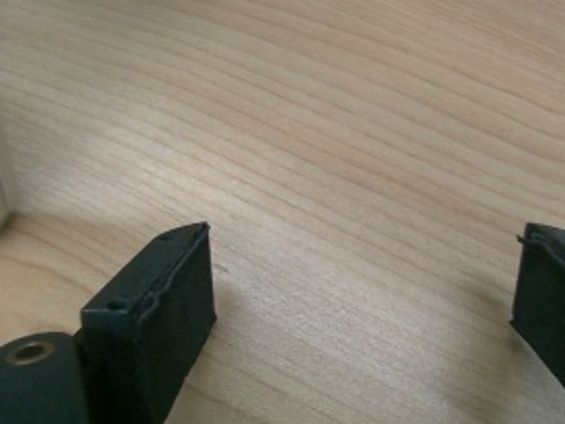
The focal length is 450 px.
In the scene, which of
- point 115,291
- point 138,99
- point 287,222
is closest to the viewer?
point 115,291

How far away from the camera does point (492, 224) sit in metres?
0.114

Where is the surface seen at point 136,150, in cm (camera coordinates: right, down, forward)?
(-4.1, -1.7, 13.2)

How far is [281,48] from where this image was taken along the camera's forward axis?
0.149 m

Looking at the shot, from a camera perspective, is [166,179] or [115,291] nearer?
[115,291]

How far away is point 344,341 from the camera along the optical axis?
10.3 cm

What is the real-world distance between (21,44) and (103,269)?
3.51 inches

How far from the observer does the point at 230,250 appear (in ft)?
0.380

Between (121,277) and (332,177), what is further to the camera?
(332,177)

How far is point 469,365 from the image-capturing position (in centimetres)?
9.8

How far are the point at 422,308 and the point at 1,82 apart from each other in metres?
0.142

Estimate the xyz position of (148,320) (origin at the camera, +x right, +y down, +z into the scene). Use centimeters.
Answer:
(-1.9, 1.5, 6.5)

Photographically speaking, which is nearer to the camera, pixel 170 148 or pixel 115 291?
pixel 115 291

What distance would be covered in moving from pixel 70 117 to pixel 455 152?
4.49 inches

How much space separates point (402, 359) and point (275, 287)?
35mm

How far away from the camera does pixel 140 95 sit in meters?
0.142

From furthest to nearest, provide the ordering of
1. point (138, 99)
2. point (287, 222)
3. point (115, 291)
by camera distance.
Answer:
point (138, 99)
point (287, 222)
point (115, 291)

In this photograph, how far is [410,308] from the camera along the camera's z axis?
10.6 centimetres

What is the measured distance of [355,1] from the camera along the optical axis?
158mm

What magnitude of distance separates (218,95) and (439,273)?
0.276ft

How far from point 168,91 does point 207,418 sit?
9.5 centimetres

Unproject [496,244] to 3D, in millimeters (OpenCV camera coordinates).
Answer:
(56, 9, 112)

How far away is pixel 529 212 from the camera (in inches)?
4.54
